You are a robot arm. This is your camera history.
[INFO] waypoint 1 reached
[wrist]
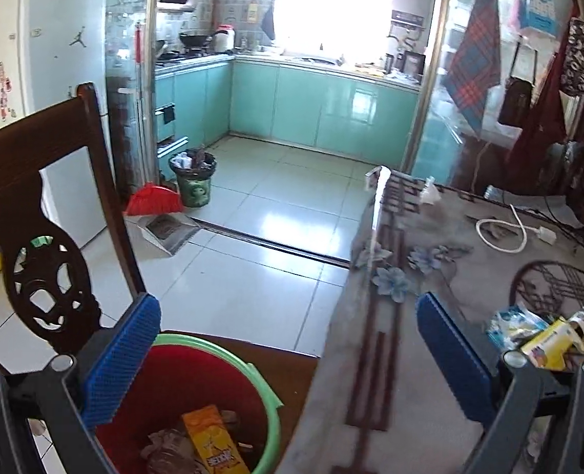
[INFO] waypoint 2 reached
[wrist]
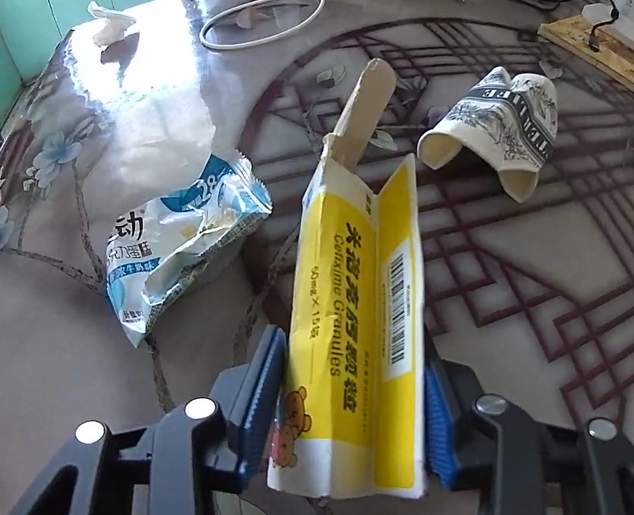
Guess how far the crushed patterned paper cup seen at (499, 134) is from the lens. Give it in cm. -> 17.0 centimeters
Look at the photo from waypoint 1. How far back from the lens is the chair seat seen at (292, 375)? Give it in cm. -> 60.7 centimeters
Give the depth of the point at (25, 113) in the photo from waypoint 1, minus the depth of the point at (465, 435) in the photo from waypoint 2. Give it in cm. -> 77.8 centimeters
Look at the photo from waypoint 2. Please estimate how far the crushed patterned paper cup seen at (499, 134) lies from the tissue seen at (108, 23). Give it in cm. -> 41.4 centimeters
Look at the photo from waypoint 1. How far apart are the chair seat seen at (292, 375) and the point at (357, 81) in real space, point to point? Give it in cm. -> 233.4 centimeters
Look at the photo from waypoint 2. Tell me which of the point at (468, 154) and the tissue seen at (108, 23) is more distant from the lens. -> the tissue seen at (108, 23)
